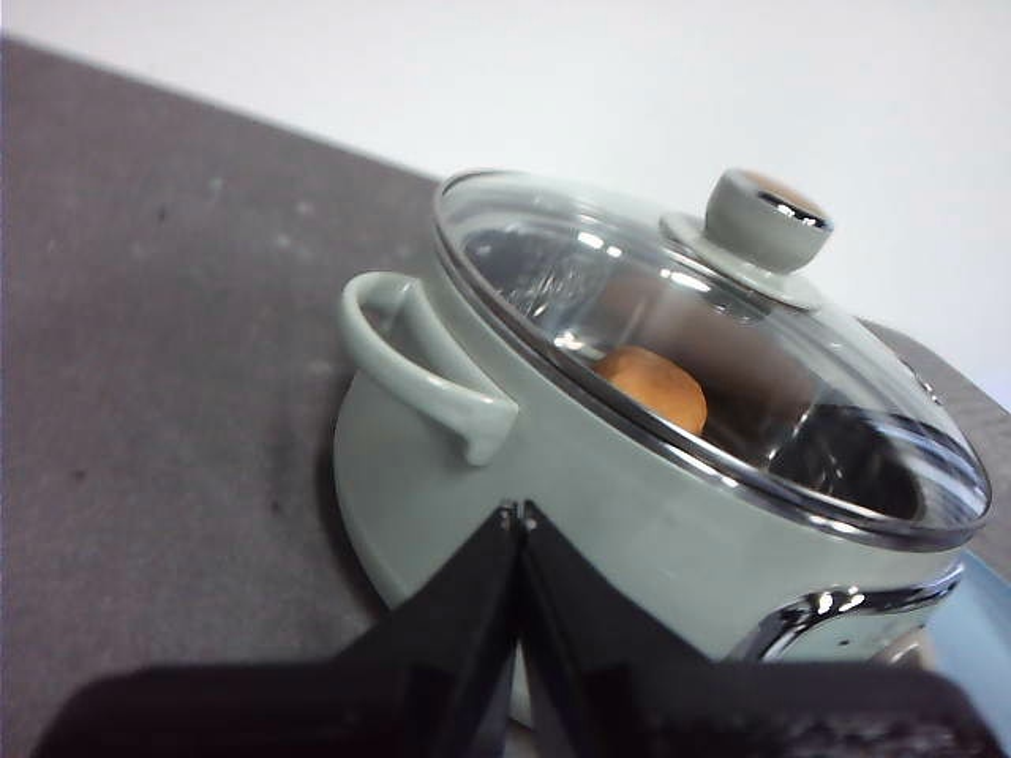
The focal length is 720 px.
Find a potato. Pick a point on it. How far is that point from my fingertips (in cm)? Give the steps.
Where the fingertips would meet: pixel (516, 524), depth ~ 13.3 cm
Potato: pixel (651, 390), depth ~ 31.0 cm
Forward = object depth - fingertip depth = 31.0 - 13.3 = 17.7 cm
Right of the fingertips ~ 5.8 cm
Down from the fingertips ~ -2.2 cm
Straight-line distance = sqrt(forward**2 + right**2 + down**2) = sqrt(17.7**2 + 5.8**2 + (-2.2)**2) = 18.8 cm
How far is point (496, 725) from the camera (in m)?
0.105
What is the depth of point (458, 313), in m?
0.219
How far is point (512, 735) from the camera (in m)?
0.256
